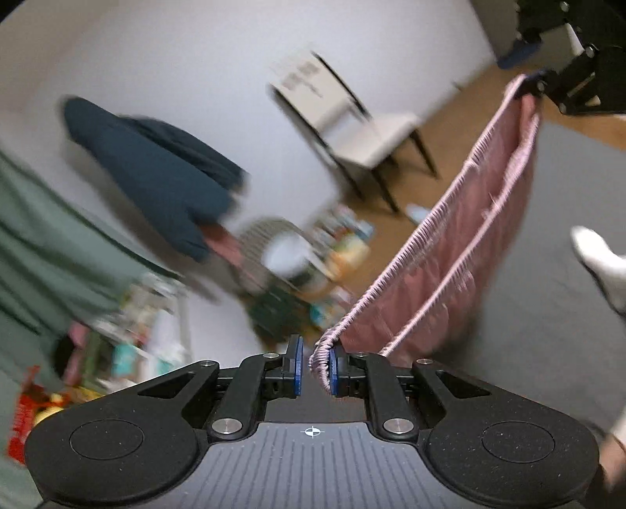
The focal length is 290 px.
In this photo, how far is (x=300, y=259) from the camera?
4.903 feet

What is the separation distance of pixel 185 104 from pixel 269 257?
968mm

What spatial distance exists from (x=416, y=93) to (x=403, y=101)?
0.140 meters

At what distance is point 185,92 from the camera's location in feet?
3.858

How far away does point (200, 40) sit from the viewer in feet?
3.450

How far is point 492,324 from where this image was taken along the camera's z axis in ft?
1.786

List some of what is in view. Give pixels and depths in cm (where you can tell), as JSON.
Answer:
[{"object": "white chair", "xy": [372, 129], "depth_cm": 144.5}, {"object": "dark blue jacket", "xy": [164, 176], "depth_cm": 101.0}, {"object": "pink garment", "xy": [450, 274]}]

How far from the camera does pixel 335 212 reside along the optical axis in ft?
5.935

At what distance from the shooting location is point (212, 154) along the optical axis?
128.3 centimetres

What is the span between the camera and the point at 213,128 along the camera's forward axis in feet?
4.436

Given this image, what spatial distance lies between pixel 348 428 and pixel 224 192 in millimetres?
1315

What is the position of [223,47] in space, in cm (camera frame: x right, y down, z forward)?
(-45.7, -116.1, 112.5)

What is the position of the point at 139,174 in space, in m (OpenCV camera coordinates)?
(-0.666, -0.369, 0.933)

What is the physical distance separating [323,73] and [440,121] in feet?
3.221

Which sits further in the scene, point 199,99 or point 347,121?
point 347,121

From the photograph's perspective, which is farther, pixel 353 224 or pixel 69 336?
pixel 353 224

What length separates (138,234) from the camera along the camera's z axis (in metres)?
1.313

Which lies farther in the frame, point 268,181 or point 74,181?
point 268,181
